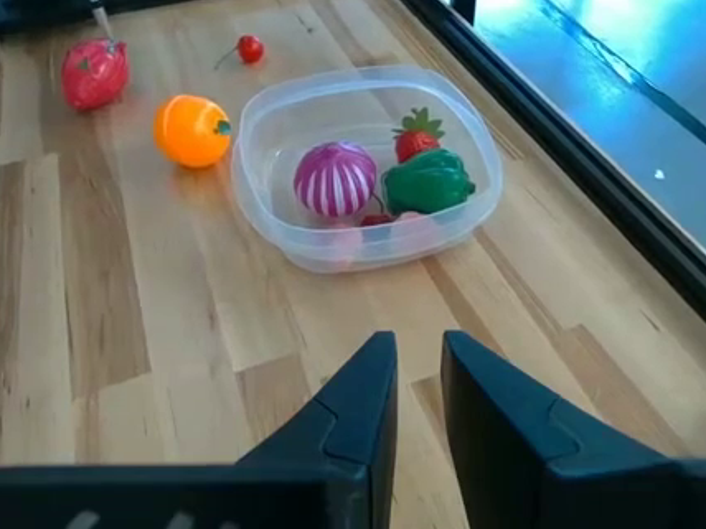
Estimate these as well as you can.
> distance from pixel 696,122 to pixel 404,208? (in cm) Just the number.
200.4
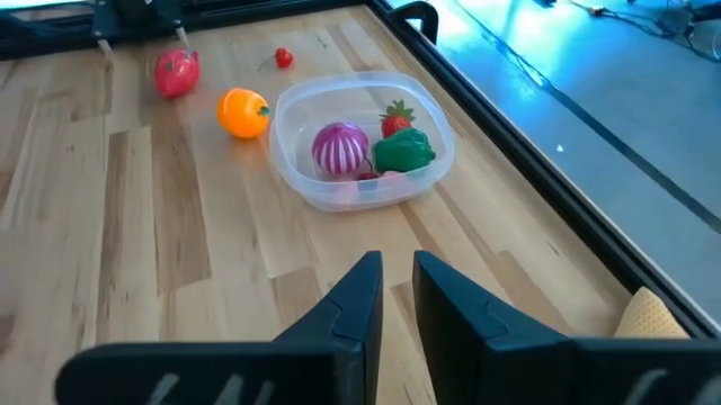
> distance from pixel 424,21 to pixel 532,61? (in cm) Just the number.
202.3
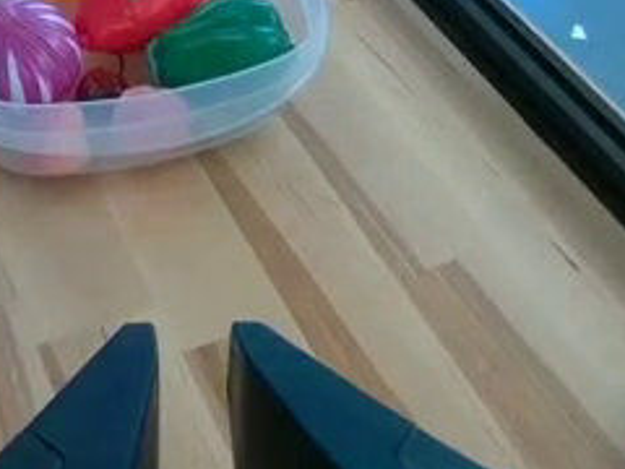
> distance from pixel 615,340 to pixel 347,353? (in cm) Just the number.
9.7
